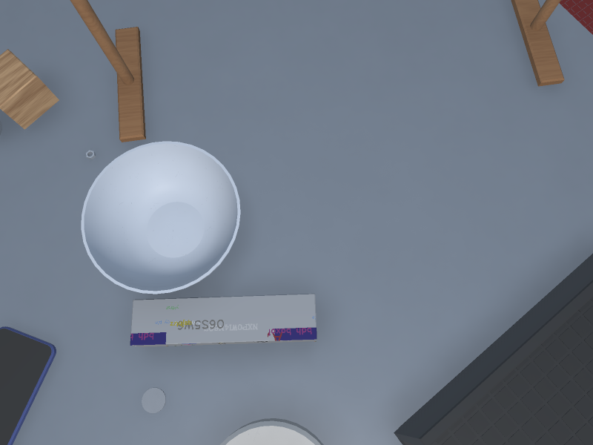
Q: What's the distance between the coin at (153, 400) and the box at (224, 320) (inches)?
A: 4.6 inches.
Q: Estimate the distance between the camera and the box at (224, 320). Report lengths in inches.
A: 20.0 inches.
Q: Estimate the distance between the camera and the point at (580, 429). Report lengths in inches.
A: 19.6 inches.
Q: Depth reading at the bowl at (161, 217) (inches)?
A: 22.8 inches.
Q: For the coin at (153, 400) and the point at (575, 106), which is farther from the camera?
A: The point at (575, 106).
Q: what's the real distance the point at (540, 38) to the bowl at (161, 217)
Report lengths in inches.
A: 20.6 inches.
